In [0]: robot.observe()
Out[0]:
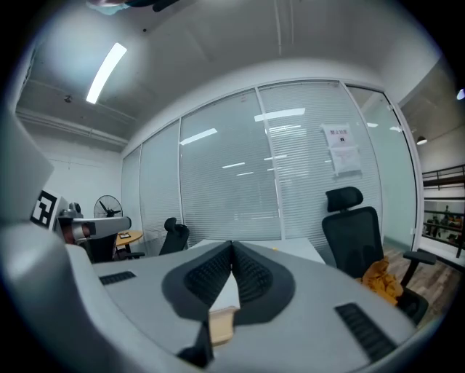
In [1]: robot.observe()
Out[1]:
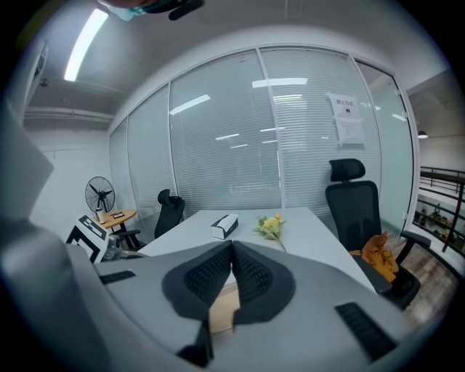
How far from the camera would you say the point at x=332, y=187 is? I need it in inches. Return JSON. {"estimate_in": 23.5}
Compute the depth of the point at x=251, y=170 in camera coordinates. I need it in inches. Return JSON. {"estimate_in": 35.3}
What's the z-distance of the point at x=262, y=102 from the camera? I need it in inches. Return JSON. {"estimate_in": 30.7}
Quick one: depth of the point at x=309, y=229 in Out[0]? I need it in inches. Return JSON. {"estimate_in": 31.3}
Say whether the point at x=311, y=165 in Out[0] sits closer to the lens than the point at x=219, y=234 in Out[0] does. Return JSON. {"estimate": true}
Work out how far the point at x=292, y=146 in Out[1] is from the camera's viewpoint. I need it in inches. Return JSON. {"estimate_in": 30.9}
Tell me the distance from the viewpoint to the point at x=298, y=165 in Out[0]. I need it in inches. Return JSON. {"estimate_in": 34.0}
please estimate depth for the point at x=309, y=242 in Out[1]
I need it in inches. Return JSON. {"estimate_in": 16.1}
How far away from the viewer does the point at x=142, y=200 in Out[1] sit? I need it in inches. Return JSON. {"estimate_in": 54.8}
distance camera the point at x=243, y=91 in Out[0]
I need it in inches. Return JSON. {"estimate_in": 42.2}
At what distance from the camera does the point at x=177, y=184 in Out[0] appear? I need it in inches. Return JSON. {"estimate_in": 49.6}
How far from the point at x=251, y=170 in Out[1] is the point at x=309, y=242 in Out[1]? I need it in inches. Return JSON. {"estimate_in": 25.7}
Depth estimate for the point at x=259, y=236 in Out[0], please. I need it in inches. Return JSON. {"estimate_in": 36.2}
